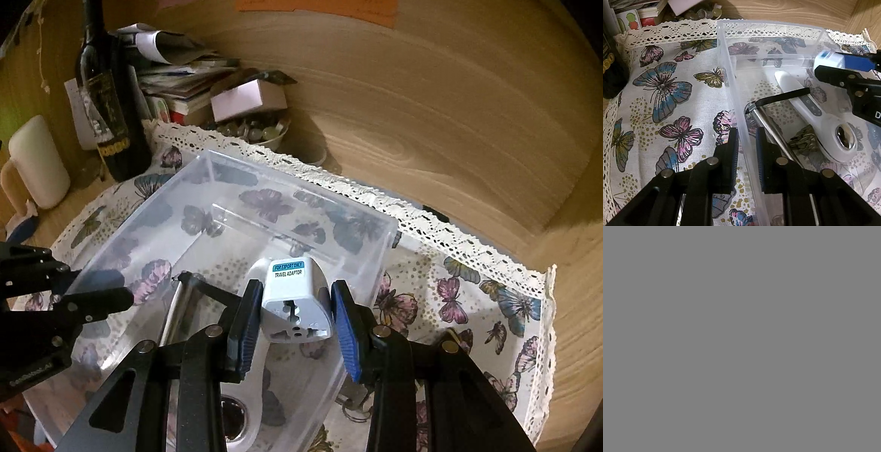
Query: From where the camera is, is the spot at <827, 82> the more distant one compared to the butterfly cloth at <662, 95>?
Result: Nope.
Query: Distance from camera to the spot at <676, 24> minus distance to the white travel adaptor at <829, 60>: what is it, in centimetres?
Result: 5.0 cm.
Query: Give me the depth of the spot at <854, 21>. (Unit: centimetres)
Result: 30.0 cm.
Query: Would the black handle at <783, 97> be more than 8 cm from the camera in this shot?
Result: Yep.
Query: Checking: how far is the spot at <800, 168> from my camera right now, in centimetres?
Result: 7.3 cm.
Query: what depth is the spot at <751, 109> at
(Unit: centimetres)
Result: 16.8 cm.
Query: what depth is the spot at <799, 155> at
(Unit: centimetres)
Result: 16.0 cm.
